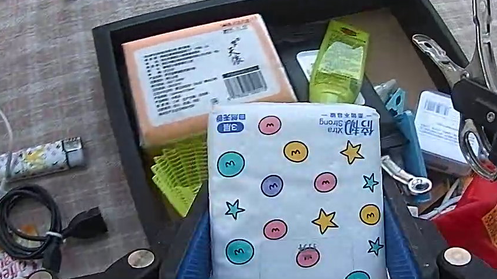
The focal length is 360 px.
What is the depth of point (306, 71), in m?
0.325
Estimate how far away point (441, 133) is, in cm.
30.0
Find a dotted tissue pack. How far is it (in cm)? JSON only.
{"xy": [294, 173], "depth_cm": 10.3}
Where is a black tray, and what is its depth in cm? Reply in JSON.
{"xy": [284, 7], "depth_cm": 31.8}
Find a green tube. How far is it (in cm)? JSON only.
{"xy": [336, 78], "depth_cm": 30.6}
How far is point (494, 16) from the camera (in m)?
0.514
